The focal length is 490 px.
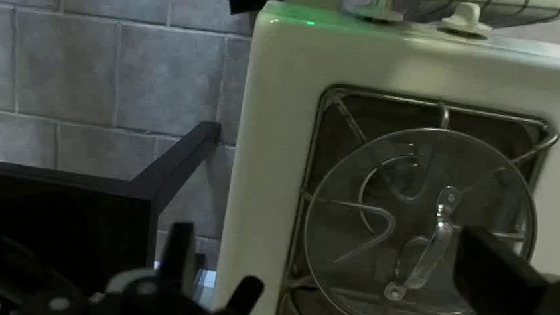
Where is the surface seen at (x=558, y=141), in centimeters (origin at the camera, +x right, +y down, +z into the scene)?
(25.6, -1.3, 48.2)

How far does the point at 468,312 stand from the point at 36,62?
1.338 metres

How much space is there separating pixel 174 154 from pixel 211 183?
0.466 metres

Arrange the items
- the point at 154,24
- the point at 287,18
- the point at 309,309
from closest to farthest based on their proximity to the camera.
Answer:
1. the point at 287,18
2. the point at 309,309
3. the point at 154,24

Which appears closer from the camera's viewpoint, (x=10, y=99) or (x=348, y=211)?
(x=348, y=211)

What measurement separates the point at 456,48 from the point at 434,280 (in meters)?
0.236

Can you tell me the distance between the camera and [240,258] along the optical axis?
20.38 inches

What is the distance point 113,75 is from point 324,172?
1.071 metres

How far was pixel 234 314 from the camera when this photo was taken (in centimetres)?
9.5

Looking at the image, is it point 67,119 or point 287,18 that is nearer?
point 287,18

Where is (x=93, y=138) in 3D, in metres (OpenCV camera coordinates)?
(-0.571, -0.057, 1.447)

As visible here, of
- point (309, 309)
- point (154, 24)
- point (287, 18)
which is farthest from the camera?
point (154, 24)

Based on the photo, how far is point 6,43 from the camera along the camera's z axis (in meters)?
1.383

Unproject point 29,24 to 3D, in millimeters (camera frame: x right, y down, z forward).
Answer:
(-720, -384, 1367)

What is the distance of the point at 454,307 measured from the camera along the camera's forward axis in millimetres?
530

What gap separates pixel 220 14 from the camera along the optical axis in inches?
53.08

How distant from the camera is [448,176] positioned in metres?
0.460

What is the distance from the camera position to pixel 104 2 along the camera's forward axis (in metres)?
1.347

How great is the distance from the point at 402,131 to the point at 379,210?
0.265ft

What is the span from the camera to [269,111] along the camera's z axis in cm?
48.0

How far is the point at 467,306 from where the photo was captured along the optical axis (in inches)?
20.83

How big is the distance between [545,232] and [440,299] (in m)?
0.122

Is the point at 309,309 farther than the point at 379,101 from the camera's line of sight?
Yes
